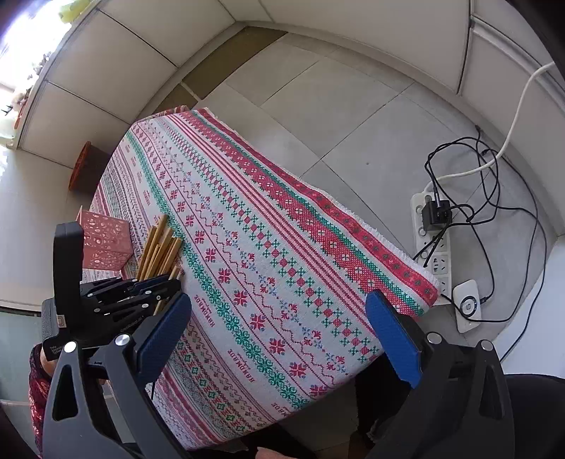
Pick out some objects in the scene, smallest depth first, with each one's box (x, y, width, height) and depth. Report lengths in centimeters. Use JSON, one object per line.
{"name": "patterned tablecloth", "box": [91, 109, 346, 340], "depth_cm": 18.4}
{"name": "pink basket", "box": [77, 207, 56, 64], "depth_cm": 25.7}
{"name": "black power adapter", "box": [422, 200, 30, 32], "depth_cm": 26.9}
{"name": "white power strip", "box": [411, 192, 41, 113], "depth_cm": 30.7}

